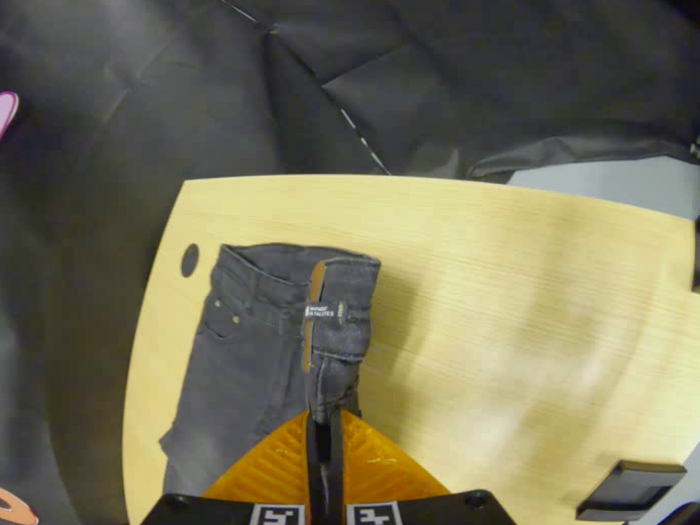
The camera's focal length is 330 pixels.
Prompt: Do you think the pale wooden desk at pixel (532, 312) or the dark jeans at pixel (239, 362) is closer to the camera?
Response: The pale wooden desk

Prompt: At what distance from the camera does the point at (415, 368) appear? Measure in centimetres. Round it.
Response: Roughly 23 cm

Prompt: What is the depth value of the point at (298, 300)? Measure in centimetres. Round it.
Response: Roughly 29 cm

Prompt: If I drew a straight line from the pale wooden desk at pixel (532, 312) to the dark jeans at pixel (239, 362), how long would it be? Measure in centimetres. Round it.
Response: Roughly 29 cm

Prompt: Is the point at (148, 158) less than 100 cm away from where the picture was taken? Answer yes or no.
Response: Yes

